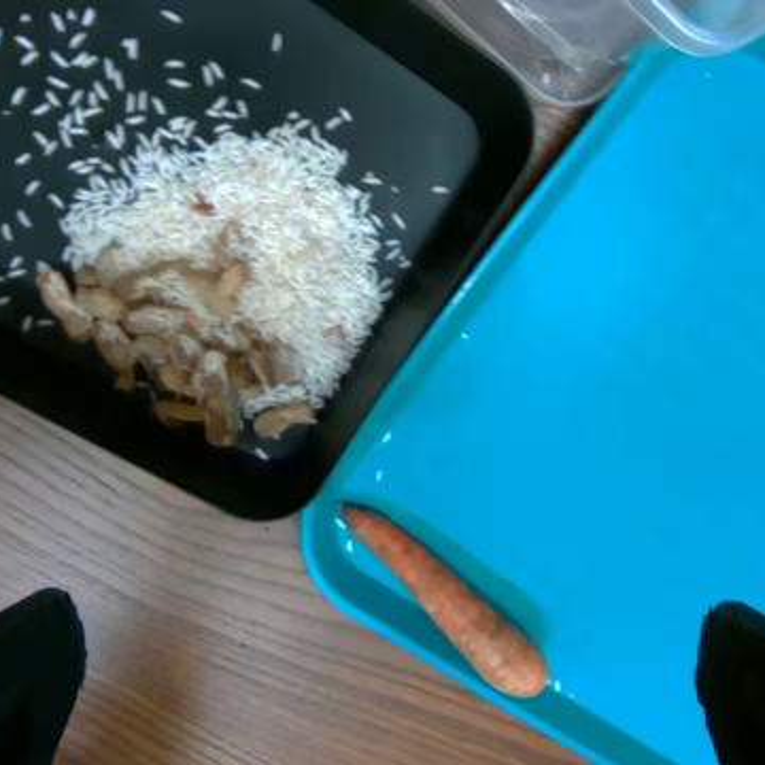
A puck slides from the teal tray @ column 723, row 404 horizontally toward the right border of the image. Will it go over the image's central vertical line?
no
If the camera image were accidentally flipped horizontally twice, which side of the gripper would the carrot @ column 502, row 655 be on, right or left?
right
If the carrot @ column 502, row 655 were knocked straight sideways toward the closer of the photo's left and right edges, which edge would it head for, right or left?
right
